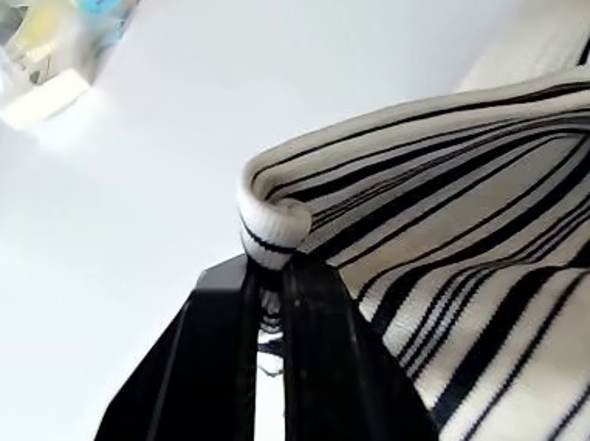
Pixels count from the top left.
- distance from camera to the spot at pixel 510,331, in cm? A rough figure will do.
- 11 cm
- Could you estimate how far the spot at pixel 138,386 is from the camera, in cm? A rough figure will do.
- 6 cm
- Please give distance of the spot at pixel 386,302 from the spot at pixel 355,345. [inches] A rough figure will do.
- 2 in
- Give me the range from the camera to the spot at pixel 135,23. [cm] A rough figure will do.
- 45 cm
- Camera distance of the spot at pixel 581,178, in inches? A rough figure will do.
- 5 in
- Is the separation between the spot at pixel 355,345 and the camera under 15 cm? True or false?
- True
